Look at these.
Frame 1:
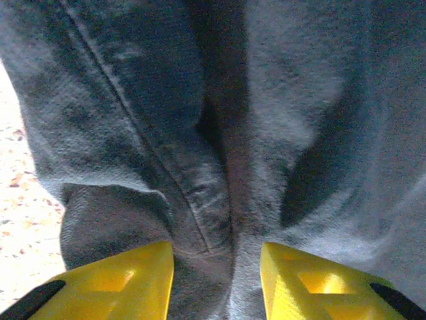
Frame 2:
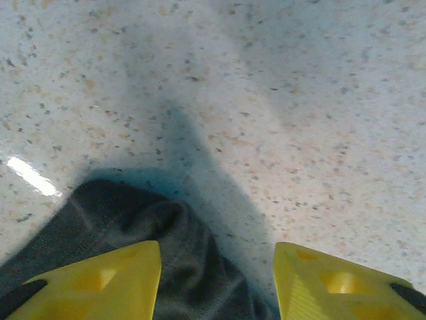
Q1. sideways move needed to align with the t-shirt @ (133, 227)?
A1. Left 35mm.

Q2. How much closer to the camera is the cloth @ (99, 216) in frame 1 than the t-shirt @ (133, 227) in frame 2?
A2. 21mm.

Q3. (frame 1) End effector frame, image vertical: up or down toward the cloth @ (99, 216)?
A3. Up.

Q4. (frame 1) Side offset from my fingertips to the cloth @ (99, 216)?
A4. Left 40mm.

